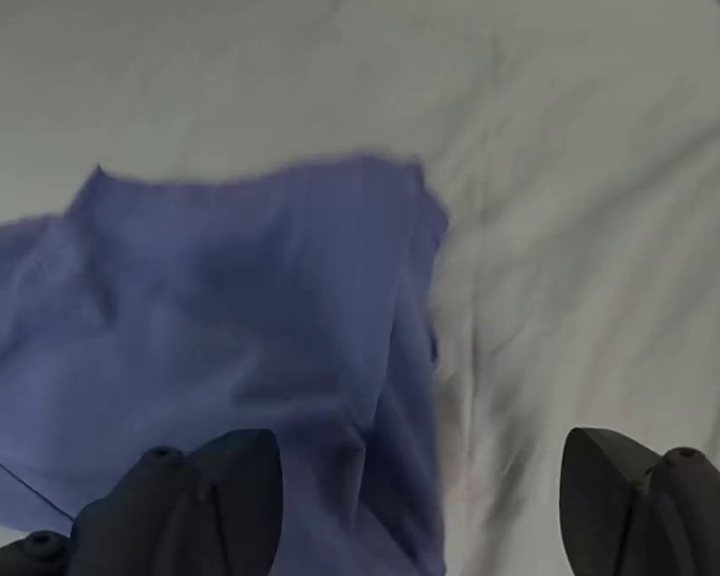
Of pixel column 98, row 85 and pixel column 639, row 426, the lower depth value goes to pixel column 639, row 426.
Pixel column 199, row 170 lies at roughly 10 inches from the camera.
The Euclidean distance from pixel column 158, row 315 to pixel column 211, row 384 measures 2 inches.
